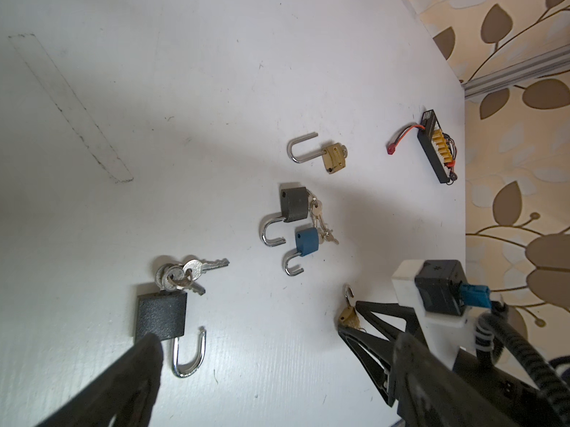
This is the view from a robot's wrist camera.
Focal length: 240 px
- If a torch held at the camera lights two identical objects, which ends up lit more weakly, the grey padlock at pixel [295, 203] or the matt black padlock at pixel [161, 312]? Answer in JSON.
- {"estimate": "the grey padlock"}
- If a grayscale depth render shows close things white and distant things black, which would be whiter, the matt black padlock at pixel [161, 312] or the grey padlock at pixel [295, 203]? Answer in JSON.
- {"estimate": "the matt black padlock"}
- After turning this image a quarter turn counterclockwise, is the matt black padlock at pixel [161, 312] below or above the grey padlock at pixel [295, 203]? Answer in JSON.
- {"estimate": "below"}
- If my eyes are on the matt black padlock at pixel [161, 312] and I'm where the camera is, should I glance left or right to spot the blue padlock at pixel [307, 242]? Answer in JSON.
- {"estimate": "right"}
